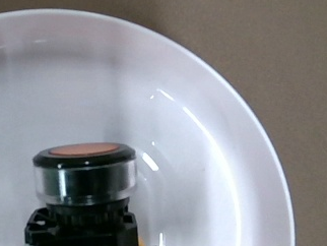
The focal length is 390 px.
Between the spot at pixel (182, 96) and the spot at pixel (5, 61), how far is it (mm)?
Roughly 69 millimeters
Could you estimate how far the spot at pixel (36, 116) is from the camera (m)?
Roughly 0.152 meters
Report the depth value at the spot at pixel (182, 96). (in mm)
Roughly 155 millimeters
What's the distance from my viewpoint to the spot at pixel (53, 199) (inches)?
Roughly 5.0 inches
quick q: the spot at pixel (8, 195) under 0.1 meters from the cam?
No
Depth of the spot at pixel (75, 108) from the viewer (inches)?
Roughly 6.1 inches
